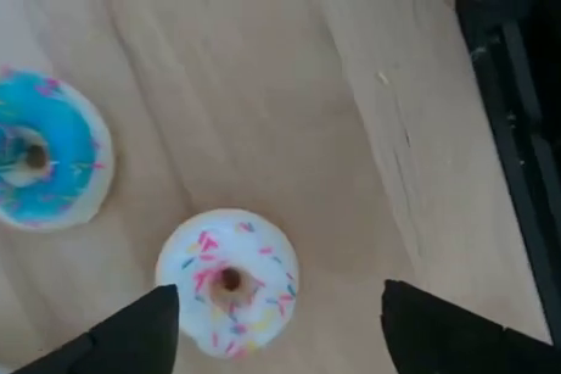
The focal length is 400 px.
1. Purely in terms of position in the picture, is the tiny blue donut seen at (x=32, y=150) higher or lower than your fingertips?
Higher.
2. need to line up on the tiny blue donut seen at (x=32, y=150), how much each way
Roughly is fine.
0.08 metres left; 0.03 metres up.
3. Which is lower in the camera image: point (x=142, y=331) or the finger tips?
Point (x=142, y=331).
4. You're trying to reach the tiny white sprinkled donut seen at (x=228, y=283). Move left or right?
Left.
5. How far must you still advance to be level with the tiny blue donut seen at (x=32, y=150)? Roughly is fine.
0.03 metres.
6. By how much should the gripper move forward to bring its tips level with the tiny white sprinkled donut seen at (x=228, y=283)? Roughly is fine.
0.02 metres.
